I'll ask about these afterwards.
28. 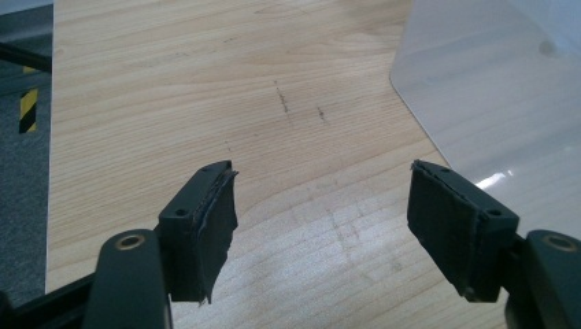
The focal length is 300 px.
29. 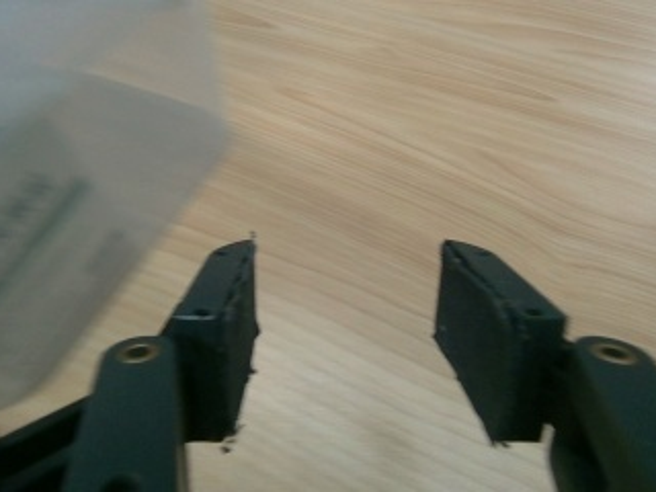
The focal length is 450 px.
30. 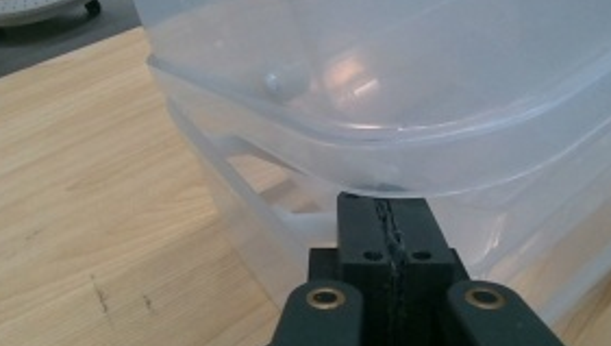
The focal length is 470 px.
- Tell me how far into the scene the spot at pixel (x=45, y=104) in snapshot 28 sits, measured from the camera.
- Somewhere near 971 mm.
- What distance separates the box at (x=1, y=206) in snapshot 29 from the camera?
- Around 125 mm.
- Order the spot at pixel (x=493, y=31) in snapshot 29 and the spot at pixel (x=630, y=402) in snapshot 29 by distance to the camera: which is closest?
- The spot at pixel (x=630, y=402) in snapshot 29 is closer.
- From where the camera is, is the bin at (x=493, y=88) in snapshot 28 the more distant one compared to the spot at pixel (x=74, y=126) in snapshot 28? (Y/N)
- N
